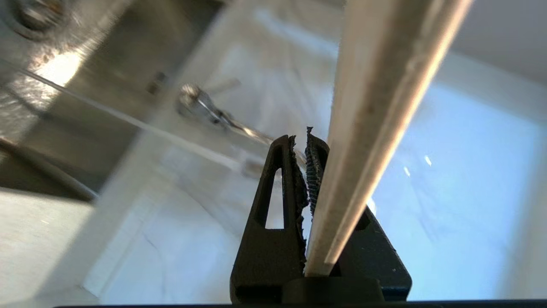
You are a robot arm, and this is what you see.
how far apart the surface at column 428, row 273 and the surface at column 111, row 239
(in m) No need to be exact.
About 0.65 metres

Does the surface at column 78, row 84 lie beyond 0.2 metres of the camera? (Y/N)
Y

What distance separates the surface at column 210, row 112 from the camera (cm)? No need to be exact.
About 57 centimetres

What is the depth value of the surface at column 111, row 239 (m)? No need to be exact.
About 0.57 metres

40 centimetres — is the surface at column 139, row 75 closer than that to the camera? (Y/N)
N

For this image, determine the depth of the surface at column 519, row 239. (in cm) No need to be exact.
About 56 centimetres

